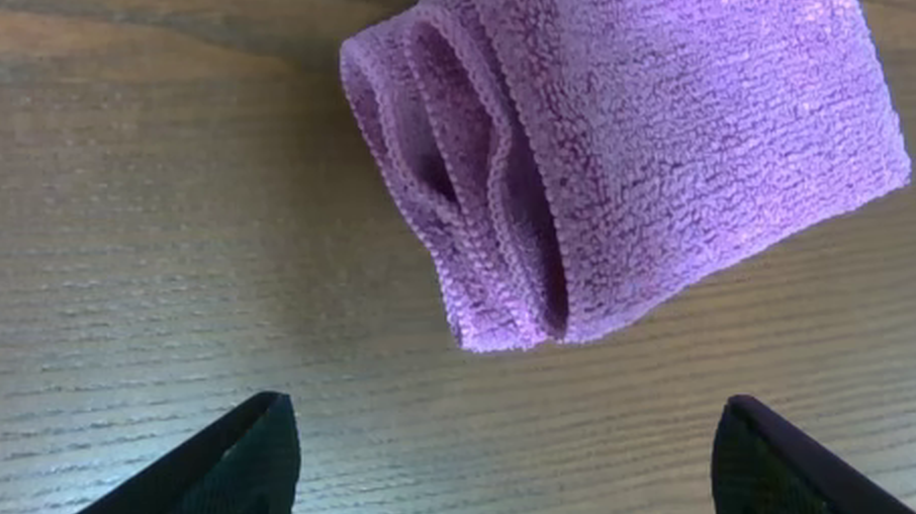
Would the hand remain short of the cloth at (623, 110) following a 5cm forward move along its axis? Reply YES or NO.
YES.
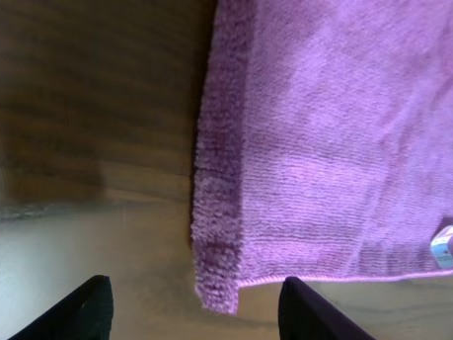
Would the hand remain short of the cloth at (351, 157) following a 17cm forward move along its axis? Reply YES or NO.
NO.
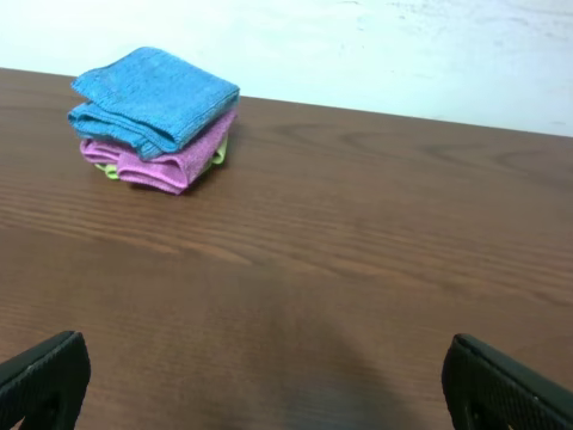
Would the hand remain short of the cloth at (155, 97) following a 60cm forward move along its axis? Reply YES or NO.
NO.
